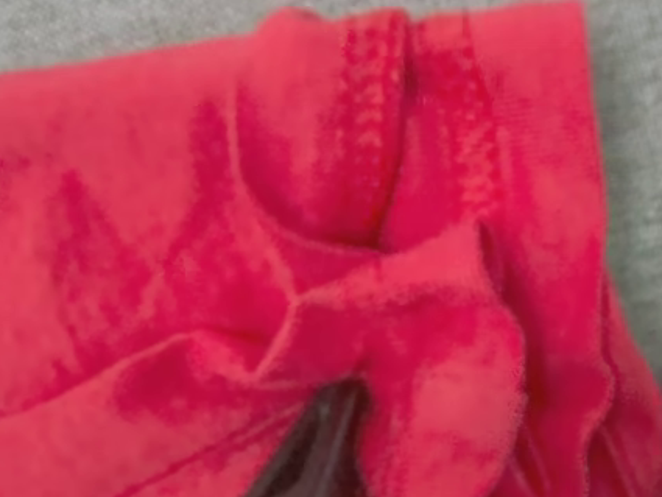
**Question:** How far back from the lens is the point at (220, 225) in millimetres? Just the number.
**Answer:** 101

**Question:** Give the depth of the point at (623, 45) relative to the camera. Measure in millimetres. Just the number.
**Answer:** 90

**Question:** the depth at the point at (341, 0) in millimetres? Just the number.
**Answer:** 104

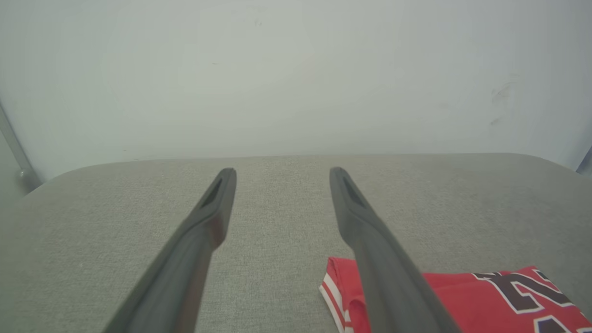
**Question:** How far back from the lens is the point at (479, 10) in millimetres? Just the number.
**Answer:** 587

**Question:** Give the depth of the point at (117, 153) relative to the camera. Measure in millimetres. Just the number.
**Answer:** 651

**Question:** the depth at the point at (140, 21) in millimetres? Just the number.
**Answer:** 503

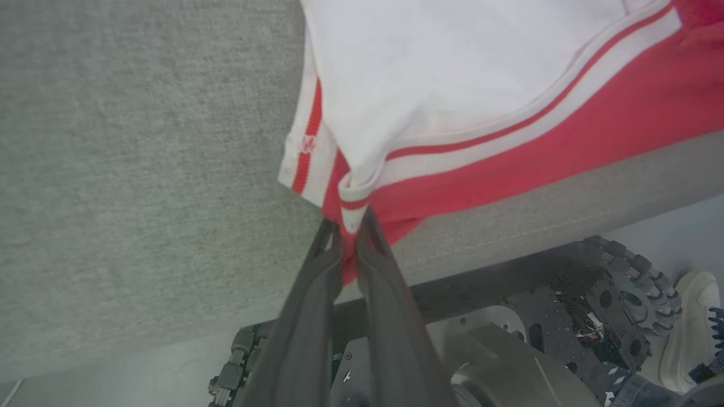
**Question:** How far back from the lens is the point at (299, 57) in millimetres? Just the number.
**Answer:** 95

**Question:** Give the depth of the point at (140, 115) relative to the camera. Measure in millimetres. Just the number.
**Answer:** 87

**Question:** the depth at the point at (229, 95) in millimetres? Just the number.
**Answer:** 93

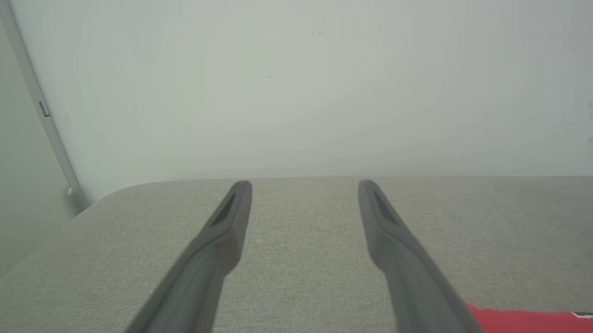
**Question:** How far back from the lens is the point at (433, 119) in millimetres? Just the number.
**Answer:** 646

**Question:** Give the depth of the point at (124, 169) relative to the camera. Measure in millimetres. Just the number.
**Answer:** 762

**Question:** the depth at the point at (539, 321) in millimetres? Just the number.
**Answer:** 211

